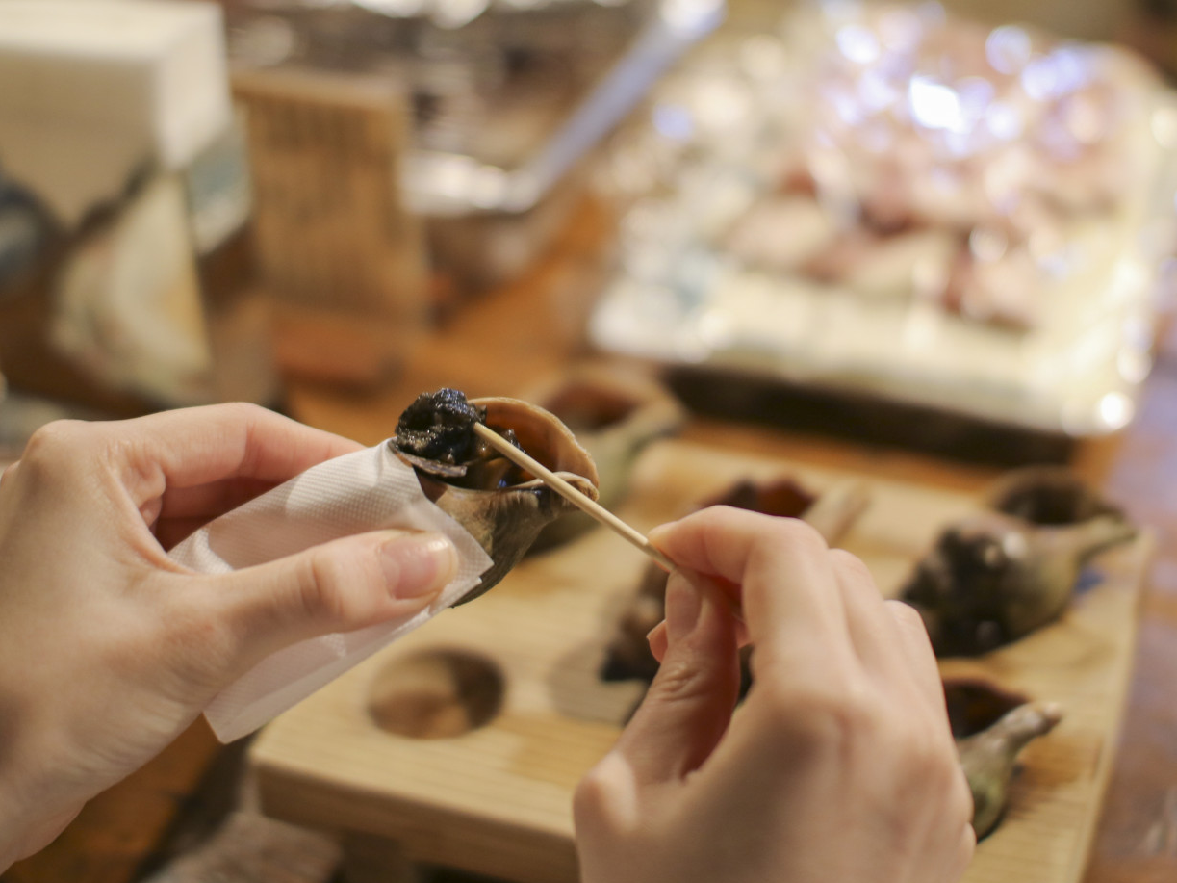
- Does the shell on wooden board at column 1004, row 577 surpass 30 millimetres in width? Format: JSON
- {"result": true}
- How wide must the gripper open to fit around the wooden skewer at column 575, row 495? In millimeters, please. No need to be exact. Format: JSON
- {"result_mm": 3}
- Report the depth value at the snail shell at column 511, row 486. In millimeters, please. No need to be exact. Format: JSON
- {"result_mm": 390}
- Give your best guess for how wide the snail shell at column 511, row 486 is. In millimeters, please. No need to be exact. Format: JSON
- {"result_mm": 54}
